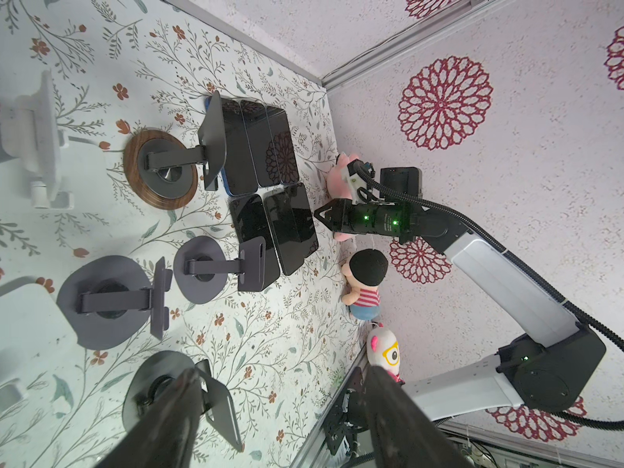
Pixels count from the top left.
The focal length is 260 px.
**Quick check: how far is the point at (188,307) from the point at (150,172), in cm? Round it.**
16cm

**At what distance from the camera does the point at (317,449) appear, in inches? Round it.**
20in

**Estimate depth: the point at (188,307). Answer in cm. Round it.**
32cm

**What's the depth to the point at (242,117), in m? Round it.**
0.44m

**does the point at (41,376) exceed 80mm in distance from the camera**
yes

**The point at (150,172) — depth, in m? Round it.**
0.29m

